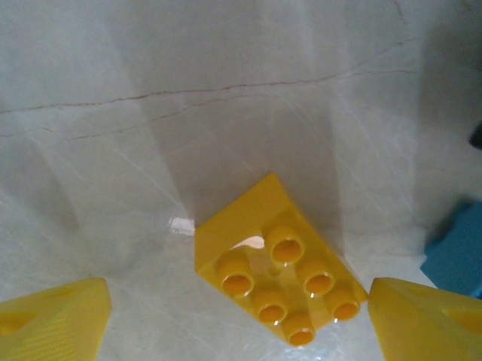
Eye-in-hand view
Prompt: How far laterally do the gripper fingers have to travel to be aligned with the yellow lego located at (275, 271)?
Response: Right 1.0 centimeters

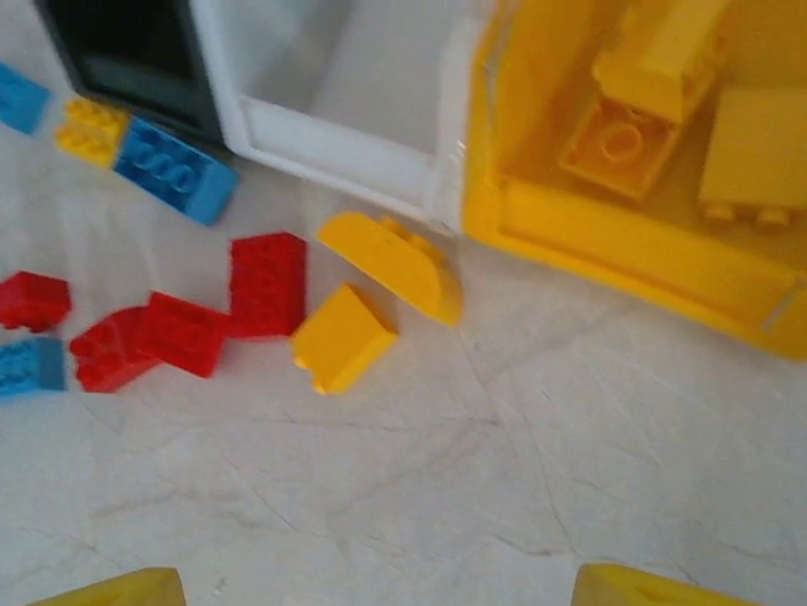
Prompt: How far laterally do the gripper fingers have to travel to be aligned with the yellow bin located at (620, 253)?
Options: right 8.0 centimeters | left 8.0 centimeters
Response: right 8.0 centimeters

